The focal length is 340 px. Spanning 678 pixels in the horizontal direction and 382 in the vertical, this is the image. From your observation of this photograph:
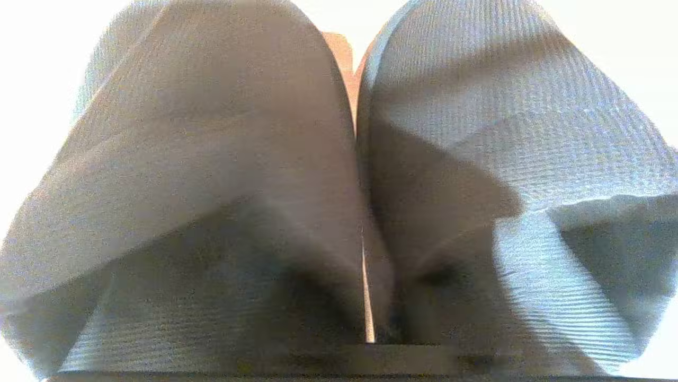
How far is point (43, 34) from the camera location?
0.512 feet

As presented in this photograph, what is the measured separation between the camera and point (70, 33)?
15.6 centimetres

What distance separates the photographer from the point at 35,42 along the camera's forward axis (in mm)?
156

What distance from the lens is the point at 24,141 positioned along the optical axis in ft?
0.54

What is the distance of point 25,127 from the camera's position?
162 millimetres

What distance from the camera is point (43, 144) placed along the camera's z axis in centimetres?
16.4

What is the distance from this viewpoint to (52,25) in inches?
6.13
